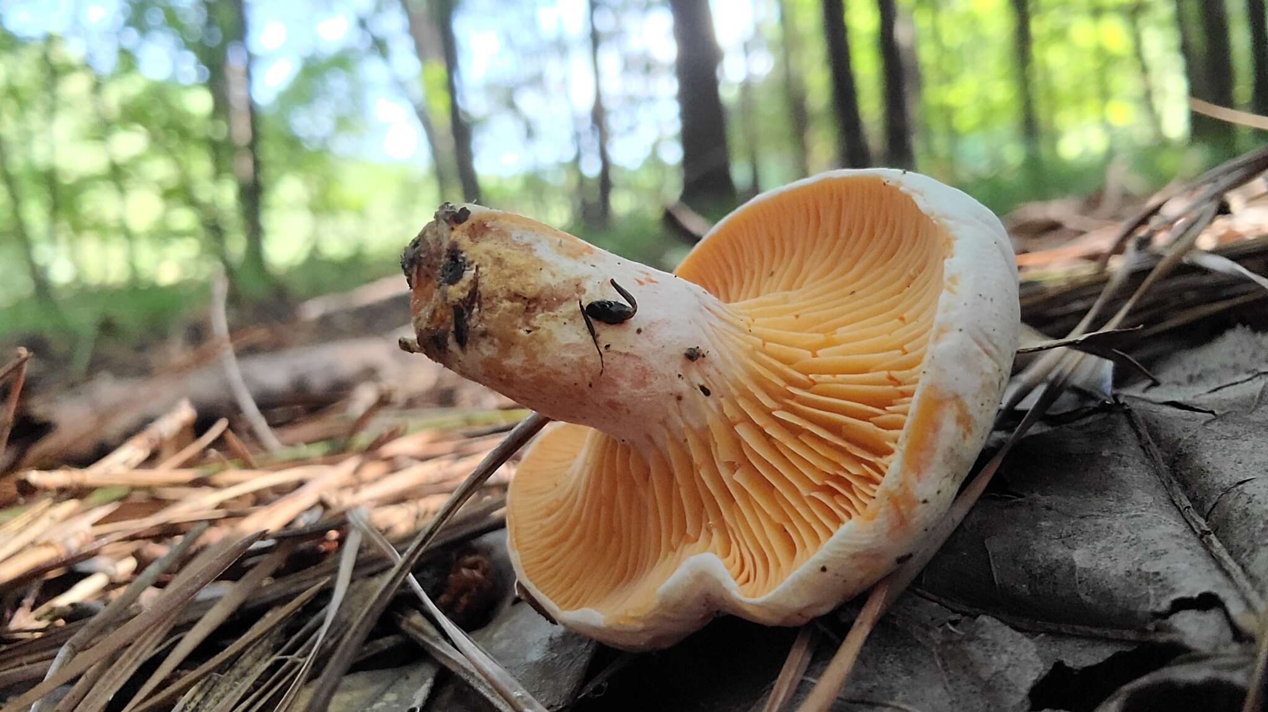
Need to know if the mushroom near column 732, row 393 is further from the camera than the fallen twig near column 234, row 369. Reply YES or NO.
NO

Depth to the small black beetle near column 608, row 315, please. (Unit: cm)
approx. 10.7 centimetres

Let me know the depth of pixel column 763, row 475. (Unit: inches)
approx. 4.3 inches

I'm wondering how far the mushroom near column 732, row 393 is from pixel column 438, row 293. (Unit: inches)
approx. 1.7 inches

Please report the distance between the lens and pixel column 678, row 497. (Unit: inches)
approx. 4.6 inches

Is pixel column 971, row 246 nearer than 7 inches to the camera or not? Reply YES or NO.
YES

